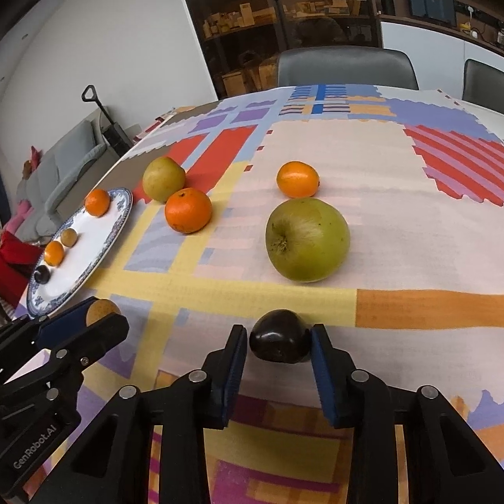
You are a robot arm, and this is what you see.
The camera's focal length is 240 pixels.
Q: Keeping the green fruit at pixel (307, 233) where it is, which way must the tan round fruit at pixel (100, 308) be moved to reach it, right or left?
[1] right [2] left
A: 1
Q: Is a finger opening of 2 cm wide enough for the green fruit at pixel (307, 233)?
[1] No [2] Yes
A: 1
